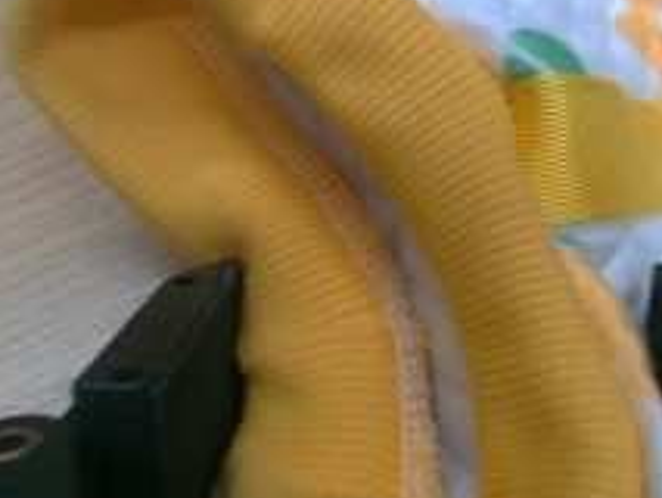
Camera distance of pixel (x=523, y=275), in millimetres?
The depth is 65 millimetres.
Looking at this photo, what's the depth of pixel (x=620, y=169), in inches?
Depth: 3.6 inches.
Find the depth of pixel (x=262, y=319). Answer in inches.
That's 3.3 inches.
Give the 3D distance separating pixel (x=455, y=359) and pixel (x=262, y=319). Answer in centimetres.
About 2.4 centimetres, straight-line.
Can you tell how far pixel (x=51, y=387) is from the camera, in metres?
About 0.107 metres from the camera.
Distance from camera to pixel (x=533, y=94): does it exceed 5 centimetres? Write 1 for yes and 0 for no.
1
